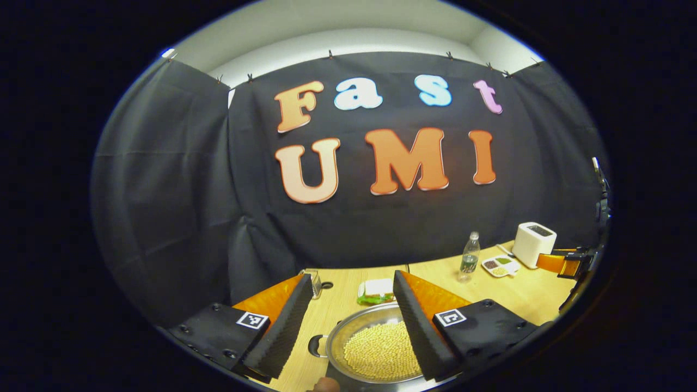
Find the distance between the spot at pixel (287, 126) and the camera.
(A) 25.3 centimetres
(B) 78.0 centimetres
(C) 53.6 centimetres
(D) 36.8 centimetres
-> (B) 78.0 centimetres
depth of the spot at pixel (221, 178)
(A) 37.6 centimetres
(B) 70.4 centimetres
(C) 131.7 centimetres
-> (B) 70.4 centimetres
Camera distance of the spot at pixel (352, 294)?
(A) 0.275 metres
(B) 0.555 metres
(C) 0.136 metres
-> (B) 0.555 metres
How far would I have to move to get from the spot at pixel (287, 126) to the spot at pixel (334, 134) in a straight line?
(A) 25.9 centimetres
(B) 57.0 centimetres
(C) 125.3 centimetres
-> (A) 25.9 centimetres
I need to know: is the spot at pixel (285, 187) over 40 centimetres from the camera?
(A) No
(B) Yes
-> (B) Yes
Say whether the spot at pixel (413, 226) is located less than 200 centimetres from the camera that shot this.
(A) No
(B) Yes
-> (B) Yes
